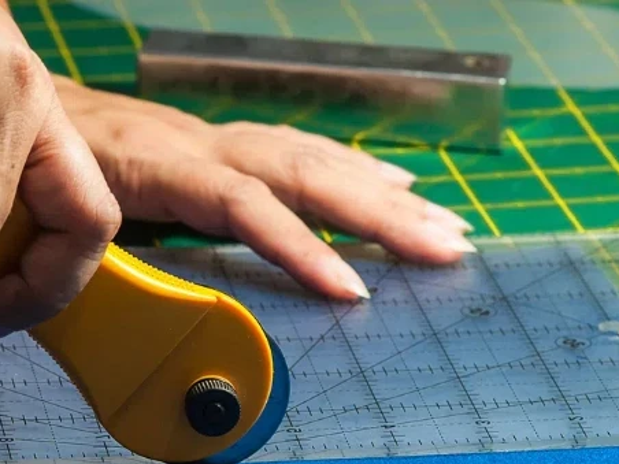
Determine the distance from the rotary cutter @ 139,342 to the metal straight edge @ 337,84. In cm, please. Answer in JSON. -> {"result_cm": 24.5}
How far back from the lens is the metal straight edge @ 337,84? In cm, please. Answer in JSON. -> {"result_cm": 87.0}
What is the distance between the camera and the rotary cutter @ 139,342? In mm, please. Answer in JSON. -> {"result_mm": 651}
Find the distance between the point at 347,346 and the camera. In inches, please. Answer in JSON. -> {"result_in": 29.2}
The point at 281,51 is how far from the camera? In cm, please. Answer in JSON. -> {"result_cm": 88.3}
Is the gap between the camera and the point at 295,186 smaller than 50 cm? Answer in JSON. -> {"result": false}
